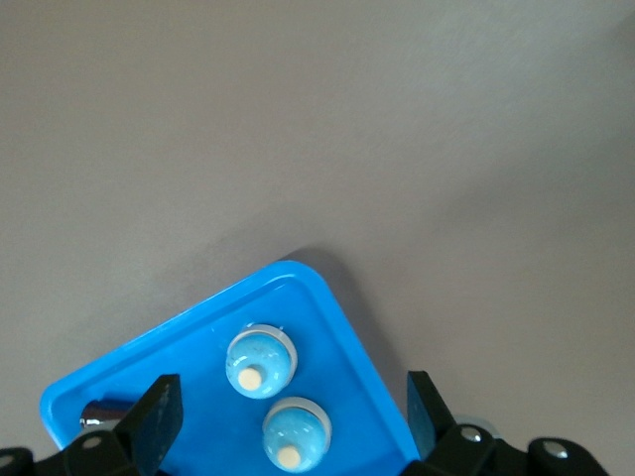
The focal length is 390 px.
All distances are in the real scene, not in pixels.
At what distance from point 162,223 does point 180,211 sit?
22 millimetres

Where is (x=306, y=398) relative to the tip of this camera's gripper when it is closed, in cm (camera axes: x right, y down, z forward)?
(-0.2, 9.1, 20.0)

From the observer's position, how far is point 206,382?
1.234 feet

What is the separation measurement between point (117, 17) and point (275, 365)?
0.334m

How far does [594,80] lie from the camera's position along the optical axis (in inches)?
11.15

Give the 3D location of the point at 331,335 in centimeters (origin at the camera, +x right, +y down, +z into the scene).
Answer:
(1.1, 8.7, 34.7)

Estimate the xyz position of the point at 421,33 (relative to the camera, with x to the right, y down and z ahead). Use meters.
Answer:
(0.079, -0.161, 0.297)

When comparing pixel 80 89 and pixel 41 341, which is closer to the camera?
pixel 80 89

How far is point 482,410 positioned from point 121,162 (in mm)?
400

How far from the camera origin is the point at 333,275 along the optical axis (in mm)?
341

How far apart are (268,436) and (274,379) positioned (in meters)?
0.060

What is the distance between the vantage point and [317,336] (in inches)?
13.77

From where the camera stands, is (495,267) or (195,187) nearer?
(495,267)

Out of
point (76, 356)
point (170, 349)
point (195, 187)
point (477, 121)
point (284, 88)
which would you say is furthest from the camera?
point (76, 356)

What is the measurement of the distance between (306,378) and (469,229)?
0.653ft

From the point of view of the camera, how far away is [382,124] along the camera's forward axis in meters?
0.313

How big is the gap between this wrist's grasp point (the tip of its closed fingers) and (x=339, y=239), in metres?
0.183

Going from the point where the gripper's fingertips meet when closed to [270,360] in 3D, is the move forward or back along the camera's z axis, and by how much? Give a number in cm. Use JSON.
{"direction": "forward", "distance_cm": 16.0}

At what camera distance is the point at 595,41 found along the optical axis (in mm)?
279

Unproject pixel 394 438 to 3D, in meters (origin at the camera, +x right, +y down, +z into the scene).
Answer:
(0.064, 0.171, 0.328)

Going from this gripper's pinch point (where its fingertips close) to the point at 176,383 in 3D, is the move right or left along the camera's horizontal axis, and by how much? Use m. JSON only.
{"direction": "left", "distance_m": 0.044}

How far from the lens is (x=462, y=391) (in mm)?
339

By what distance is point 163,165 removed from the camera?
0.350 metres

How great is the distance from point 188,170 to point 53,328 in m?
0.230

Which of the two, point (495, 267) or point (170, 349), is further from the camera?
point (170, 349)

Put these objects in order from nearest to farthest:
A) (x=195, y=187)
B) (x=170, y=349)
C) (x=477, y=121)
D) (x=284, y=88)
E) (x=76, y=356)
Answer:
(x=477, y=121), (x=284, y=88), (x=195, y=187), (x=170, y=349), (x=76, y=356)

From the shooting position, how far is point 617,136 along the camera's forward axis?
287mm
